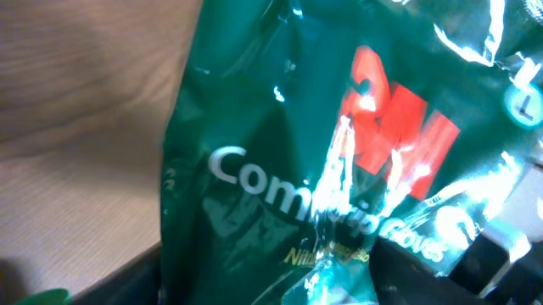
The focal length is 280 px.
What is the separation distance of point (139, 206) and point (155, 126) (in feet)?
0.382

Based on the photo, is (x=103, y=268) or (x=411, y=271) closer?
(x=411, y=271)

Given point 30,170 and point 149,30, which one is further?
point 149,30

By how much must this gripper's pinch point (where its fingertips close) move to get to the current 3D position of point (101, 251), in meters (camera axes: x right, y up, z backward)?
(-0.187, -0.073, -0.202)

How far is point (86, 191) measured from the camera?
0.293 m

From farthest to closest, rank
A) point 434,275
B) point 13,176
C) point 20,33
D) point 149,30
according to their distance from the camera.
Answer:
point 149,30 > point 20,33 > point 13,176 > point 434,275

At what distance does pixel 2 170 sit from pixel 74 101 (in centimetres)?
9.7

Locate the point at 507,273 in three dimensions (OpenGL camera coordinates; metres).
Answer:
(0.123, -0.064, -0.144)

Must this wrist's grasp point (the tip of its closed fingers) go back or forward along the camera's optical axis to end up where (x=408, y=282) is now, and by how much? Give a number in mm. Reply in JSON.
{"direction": "back", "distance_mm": 29}

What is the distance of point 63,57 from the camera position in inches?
11.52

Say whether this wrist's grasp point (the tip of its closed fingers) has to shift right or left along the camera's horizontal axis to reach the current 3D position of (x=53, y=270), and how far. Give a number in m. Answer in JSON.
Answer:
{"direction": "left", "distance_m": 0.204}

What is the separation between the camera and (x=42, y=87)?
0.270 metres

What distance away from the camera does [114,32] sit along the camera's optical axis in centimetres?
35.8

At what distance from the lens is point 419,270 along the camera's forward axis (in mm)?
66

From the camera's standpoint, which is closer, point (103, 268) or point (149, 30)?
point (103, 268)

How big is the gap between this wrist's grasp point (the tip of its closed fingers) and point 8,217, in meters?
0.262

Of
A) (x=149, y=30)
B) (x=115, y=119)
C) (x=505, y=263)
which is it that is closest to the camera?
(x=505, y=263)

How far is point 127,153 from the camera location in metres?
0.347

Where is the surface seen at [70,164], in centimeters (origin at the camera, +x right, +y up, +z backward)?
(-21.0, -1.2, -28.2)

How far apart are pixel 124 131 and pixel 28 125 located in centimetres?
10.2

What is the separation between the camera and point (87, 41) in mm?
321

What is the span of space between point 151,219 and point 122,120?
0.134m

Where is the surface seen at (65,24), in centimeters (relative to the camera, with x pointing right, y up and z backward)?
(-23.0, 14.1, -30.1)

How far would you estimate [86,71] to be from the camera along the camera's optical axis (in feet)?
1.033

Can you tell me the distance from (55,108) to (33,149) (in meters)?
0.049

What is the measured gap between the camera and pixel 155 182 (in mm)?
381

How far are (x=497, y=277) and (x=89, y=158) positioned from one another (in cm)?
36.3
